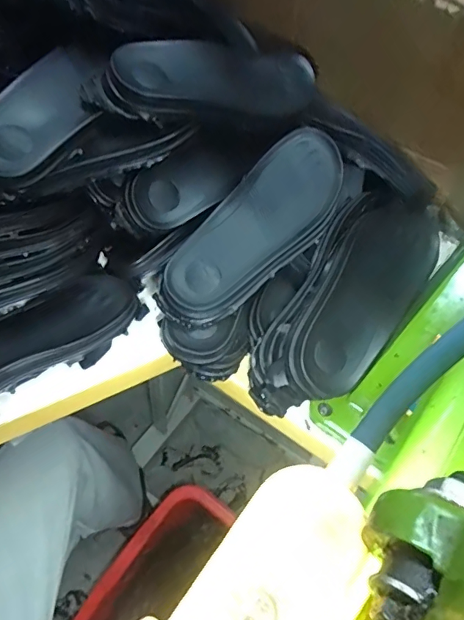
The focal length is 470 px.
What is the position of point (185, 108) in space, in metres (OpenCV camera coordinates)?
(-0.044, -0.192, 0.447)

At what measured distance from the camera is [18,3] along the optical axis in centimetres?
46.7

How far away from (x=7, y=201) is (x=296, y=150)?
0.29 metres

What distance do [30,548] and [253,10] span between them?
0.67 m

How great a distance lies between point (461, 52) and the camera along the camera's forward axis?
1.565 feet

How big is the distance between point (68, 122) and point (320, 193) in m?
0.25

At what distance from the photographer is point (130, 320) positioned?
46.5 centimetres

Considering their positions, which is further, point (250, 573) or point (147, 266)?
point (147, 266)

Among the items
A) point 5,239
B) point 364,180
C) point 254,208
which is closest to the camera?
point 5,239

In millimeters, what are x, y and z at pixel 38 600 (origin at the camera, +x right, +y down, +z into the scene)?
(-200, 300, 485)

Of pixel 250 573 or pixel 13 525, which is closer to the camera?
pixel 250 573

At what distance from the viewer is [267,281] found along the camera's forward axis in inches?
18.25

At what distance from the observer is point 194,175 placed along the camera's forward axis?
18.84 inches

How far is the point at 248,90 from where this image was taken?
48.1cm

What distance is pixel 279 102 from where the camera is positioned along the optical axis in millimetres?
499

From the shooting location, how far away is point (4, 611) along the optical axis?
46.8cm

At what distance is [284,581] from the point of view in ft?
0.39

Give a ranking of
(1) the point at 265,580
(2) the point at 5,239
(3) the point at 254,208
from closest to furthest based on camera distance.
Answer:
(1) the point at 265,580
(2) the point at 5,239
(3) the point at 254,208

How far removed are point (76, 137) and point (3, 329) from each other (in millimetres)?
186

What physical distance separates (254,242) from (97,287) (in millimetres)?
166

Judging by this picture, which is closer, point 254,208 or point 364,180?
point 254,208

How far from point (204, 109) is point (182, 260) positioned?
0.15 meters

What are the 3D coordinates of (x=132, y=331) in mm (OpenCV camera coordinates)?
(-100, 22, 474)
